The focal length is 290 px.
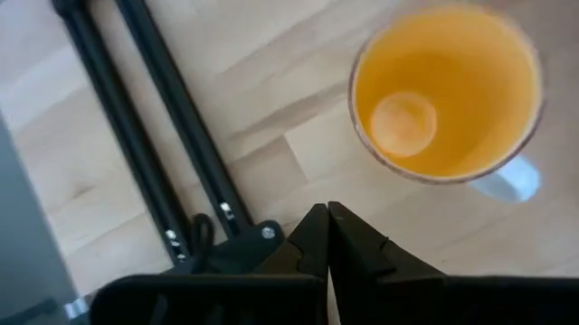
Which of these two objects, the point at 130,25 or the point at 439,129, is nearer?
the point at 439,129

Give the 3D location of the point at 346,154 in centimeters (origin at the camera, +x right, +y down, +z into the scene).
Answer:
(4.6, -0.9, 24.8)

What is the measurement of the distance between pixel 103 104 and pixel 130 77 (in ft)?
0.119

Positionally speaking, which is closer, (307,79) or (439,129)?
(439,129)

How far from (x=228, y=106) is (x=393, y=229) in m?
0.179

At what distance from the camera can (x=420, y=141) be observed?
0.767ft

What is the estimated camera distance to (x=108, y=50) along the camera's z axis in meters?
0.284

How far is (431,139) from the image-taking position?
23.1 centimetres

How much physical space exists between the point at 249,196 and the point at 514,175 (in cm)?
21.5

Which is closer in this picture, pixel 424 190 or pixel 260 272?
pixel 260 272

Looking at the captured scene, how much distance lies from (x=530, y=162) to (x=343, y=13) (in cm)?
19.2

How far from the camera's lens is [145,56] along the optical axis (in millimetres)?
264

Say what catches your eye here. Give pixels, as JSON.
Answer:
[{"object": "orange mug", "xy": [448, 91]}]

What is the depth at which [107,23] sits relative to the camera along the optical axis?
11.29 inches

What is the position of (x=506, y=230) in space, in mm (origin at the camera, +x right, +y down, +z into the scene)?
(167, 51, 226)

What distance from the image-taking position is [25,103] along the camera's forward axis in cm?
30.3

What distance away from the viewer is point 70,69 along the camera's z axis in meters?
0.295

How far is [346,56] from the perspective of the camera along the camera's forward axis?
248mm
